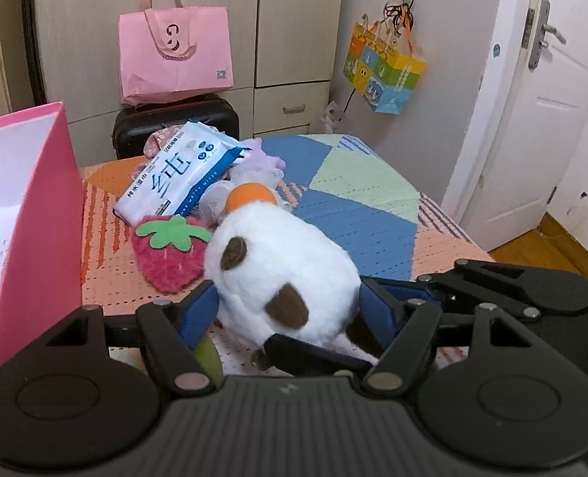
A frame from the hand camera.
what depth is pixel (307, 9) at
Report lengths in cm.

94.7cm from the camera.

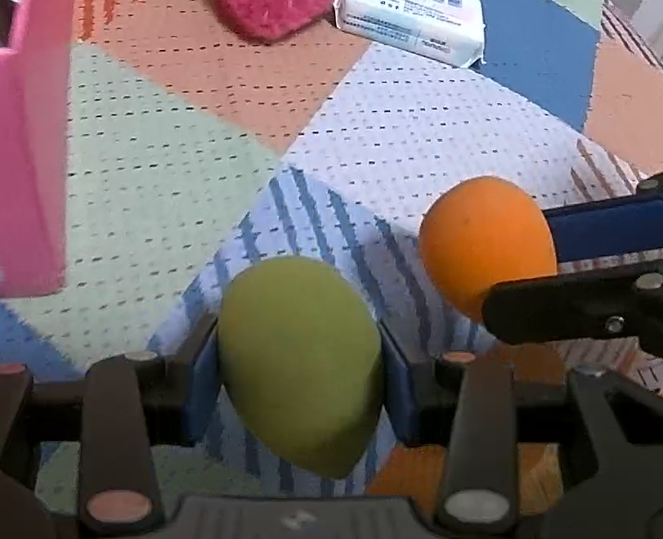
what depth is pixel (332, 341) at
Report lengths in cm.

13.5cm from the camera.

